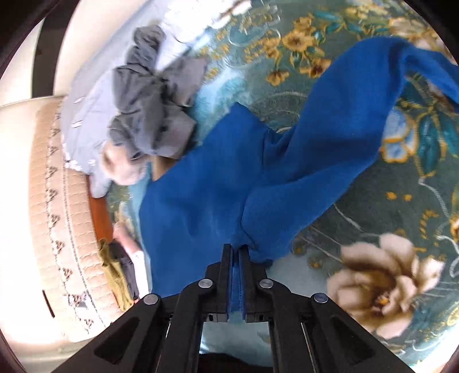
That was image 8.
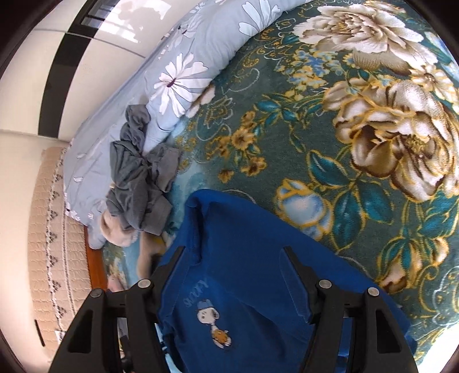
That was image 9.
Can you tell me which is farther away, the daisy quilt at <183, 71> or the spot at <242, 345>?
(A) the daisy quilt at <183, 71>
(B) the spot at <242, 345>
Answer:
A
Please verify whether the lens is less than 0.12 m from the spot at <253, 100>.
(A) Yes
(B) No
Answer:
B
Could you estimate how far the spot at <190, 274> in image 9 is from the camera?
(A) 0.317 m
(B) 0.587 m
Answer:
A
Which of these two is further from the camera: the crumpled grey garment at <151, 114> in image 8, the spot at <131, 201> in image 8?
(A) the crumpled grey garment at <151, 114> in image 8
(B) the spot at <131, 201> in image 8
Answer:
B
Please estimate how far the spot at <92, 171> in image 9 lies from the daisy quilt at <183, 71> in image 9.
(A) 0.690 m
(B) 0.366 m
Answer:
A
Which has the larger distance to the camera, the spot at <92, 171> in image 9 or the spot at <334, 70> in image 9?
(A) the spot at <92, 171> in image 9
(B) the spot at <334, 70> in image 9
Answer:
A
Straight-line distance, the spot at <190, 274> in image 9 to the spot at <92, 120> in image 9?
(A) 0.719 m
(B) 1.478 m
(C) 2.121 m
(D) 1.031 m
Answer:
D
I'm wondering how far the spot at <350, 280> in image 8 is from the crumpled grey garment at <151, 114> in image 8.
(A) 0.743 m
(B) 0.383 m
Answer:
B
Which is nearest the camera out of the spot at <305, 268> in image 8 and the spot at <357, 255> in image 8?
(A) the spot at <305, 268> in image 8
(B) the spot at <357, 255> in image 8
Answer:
B
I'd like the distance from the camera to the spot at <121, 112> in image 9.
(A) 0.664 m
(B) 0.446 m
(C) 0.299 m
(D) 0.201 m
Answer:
A
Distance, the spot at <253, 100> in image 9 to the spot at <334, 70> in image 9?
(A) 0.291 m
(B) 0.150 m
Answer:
B
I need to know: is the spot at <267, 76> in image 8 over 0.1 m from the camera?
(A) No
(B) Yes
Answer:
B
